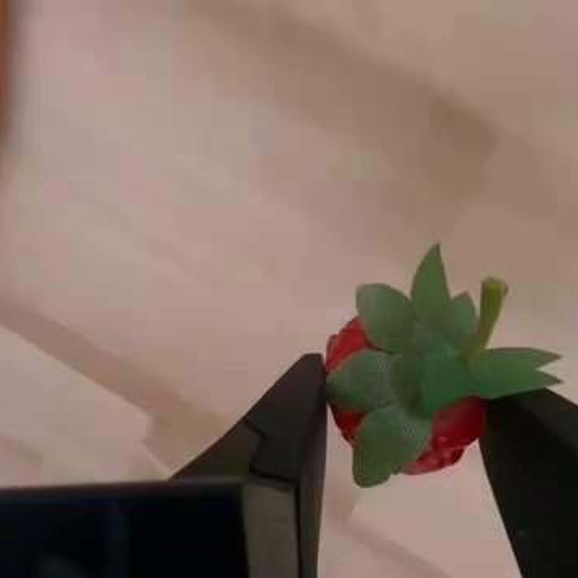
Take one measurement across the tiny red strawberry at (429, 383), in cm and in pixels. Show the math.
Actual size ≈ 3.4 cm
Edges: (359, 287), (472, 441)
Size in pixels = sqrt((472 - 359)^2 + (441 - 287)^2) = 191 px
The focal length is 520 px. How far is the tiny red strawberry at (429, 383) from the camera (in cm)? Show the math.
Depth = focal length * actual size / size in pixels = 520 * 3.4 / 191 = 9.3 cm
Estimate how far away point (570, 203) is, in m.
0.140
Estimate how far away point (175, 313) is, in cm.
17.8
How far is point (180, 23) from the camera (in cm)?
15.2
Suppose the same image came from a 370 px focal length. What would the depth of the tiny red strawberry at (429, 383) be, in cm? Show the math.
Depth = focal length * actual size / size in pixels = 370 * 3.4 / 191 = 6.6 cm
